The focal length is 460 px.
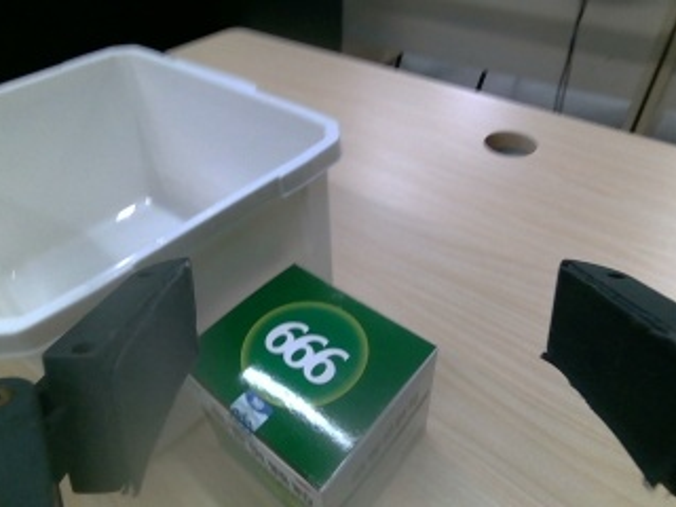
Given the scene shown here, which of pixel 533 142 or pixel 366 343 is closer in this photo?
pixel 366 343

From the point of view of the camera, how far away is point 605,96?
1158 millimetres

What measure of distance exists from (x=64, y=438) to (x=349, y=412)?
4.59 inches

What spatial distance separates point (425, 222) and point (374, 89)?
236mm

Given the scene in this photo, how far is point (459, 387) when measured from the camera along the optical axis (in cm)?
25.0

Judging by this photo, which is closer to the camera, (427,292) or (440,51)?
(427,292)

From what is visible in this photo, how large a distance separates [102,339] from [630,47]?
4.338 ft

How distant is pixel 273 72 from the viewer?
57.5cm

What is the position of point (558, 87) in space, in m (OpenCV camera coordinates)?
(0.586, -0.441, 1.222)

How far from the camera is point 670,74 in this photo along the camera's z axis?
40.91 inches

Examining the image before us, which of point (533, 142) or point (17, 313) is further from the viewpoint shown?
point (533, 142)

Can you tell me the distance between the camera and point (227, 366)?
18.6cm

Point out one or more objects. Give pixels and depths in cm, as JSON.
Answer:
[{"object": "green box", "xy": [317, 385], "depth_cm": 17.7}]

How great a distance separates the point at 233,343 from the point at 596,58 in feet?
4.129

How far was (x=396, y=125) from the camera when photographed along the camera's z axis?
458 millimetres

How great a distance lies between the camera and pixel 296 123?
24.2 centimetres

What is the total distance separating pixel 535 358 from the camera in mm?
259

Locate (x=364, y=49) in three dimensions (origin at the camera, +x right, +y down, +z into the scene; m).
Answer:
(0.089, -0.691, 1.553)
